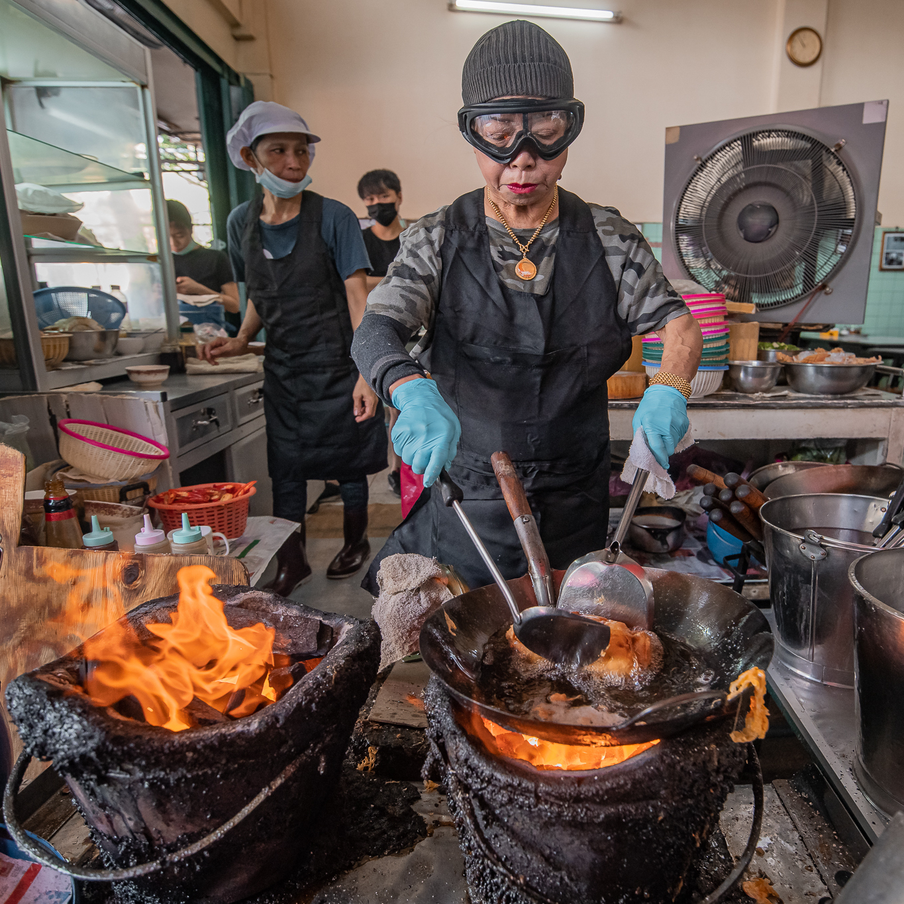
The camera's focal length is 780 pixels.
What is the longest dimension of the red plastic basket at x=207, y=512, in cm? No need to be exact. About 21 centimetres
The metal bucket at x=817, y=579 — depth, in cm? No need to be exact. About 113 centimetres
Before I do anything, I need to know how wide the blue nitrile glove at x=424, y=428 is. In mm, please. About 97 millimetres
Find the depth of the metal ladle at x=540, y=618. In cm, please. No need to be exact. About 89 centimetres
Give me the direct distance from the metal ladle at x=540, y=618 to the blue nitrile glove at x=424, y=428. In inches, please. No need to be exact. About 13 inches
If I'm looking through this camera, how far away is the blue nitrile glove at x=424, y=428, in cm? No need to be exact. About 109 centimetres
